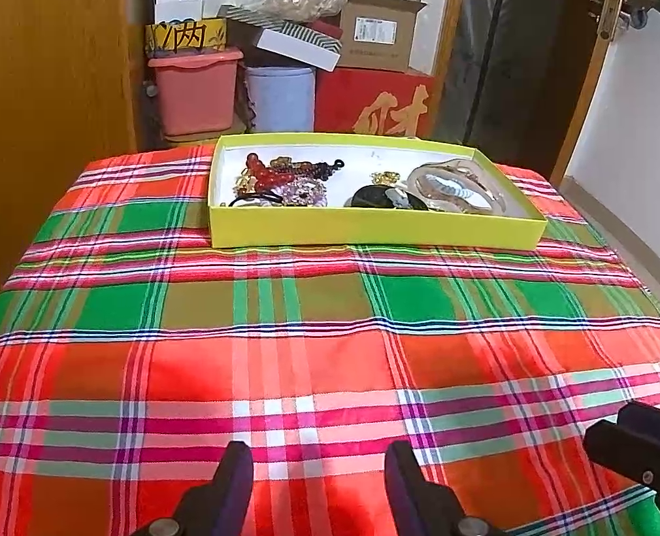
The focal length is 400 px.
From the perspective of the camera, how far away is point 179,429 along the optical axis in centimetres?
17.0

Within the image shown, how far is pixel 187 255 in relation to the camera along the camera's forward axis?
27.5 centimetres

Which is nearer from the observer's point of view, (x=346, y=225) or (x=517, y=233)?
(x=346, y=225)

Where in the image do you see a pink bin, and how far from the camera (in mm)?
(196, 93), 870 mm

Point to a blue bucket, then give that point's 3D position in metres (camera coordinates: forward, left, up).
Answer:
(281, 99), at (0.999, 0.124, 0.452)

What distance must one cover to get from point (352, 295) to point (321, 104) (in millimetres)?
1002

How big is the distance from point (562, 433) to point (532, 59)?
209.4 centimetres

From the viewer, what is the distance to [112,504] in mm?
134

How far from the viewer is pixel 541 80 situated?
1763 mm

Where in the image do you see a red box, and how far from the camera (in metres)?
[379, 106], 1.196 metres

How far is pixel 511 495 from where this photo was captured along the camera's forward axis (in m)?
0.157

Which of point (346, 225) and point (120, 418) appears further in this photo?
point (346, 225)

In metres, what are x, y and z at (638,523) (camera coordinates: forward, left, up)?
(0.140, -0.178, -0.131)

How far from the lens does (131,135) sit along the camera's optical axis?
0.668m

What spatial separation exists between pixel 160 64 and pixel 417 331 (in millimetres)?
890

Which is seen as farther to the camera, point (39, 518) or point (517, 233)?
point (517, 233)

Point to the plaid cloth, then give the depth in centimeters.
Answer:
[300, 348], 21.8 centimeters

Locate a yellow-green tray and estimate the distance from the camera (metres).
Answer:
[372,231], 0.297 metres

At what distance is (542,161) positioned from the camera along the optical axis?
1.888m

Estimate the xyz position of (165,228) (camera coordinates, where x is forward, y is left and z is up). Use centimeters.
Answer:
(30.0, 13.0, 3.5)

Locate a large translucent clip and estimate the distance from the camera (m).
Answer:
[457, 187], 0.341 m

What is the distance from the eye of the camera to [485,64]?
164.4cm

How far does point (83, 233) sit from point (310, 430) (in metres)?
0.251
